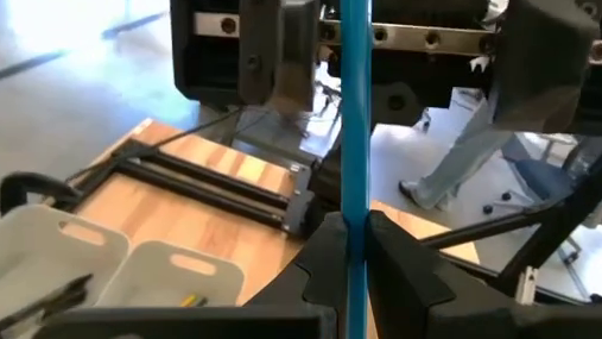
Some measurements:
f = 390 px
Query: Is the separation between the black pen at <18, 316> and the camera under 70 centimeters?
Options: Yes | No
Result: Yes
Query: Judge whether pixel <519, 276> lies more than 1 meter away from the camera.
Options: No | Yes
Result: No
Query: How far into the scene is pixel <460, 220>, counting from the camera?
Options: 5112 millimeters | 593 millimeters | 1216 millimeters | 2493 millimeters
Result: 2493 millimeters
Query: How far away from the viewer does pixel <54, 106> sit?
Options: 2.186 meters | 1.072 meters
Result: 2.186 meters
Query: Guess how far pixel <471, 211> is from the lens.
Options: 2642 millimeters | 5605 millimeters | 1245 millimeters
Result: 2642 millimeters
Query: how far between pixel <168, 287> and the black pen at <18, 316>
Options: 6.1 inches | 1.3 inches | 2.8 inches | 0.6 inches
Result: 6.1 inches
